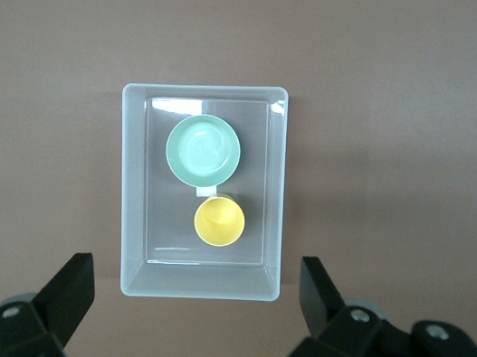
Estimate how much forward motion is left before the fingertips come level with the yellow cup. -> 0.412m
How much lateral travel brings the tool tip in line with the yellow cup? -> right: 0.010m
